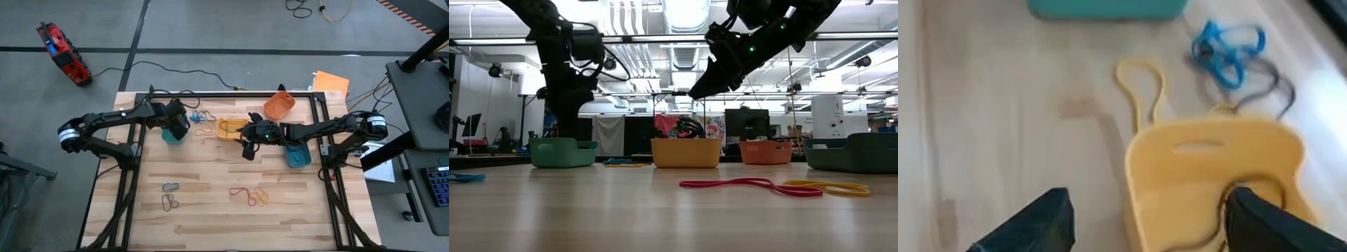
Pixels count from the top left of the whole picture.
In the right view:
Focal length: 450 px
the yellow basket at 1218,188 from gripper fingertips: 0.179 metres.
